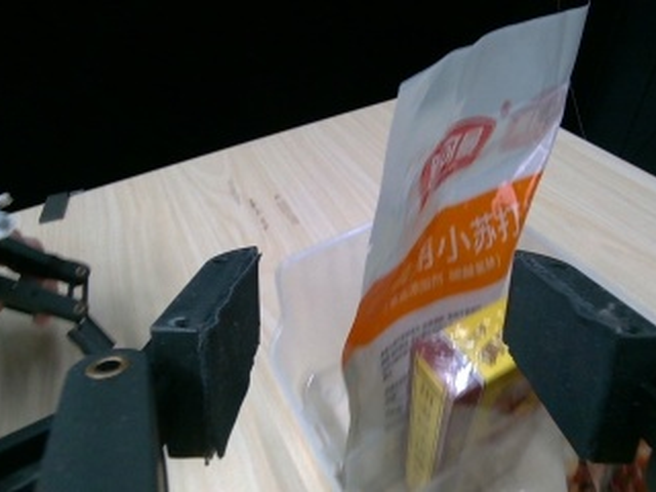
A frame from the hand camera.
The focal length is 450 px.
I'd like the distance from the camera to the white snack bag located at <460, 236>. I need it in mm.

Roughly 169 mm.

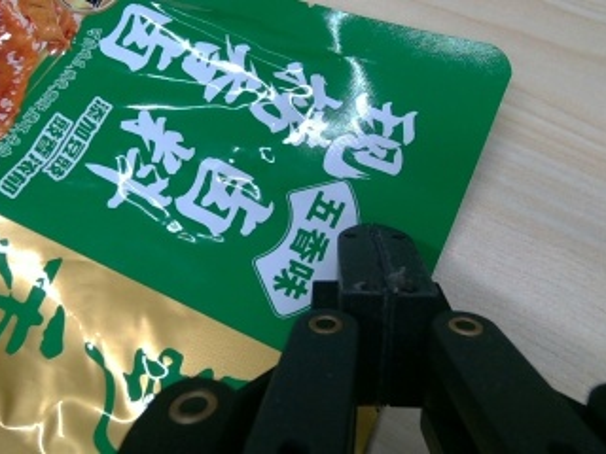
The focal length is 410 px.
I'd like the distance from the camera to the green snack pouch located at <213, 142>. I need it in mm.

Roughly 139 mm.

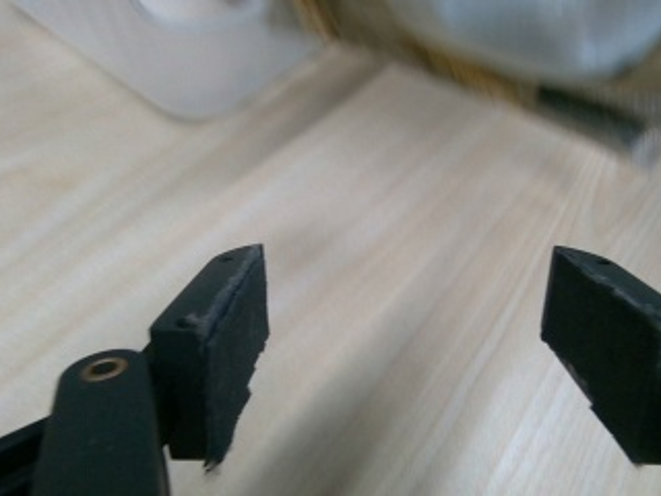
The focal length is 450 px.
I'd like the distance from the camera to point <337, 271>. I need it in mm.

Roughly 169 mm.

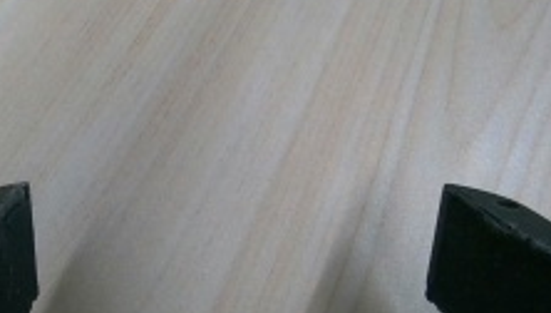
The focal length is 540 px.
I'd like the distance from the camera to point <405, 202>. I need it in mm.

Roughly 131 mm.

